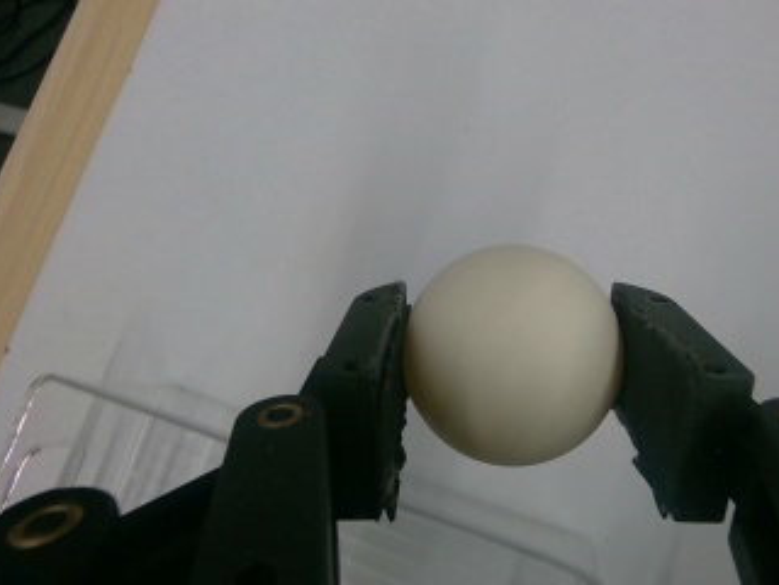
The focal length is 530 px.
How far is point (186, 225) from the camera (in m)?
0.324
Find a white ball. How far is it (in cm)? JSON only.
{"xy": [514, 359], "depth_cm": 7.3}
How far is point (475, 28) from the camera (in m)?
0.314
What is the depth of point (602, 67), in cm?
29.4
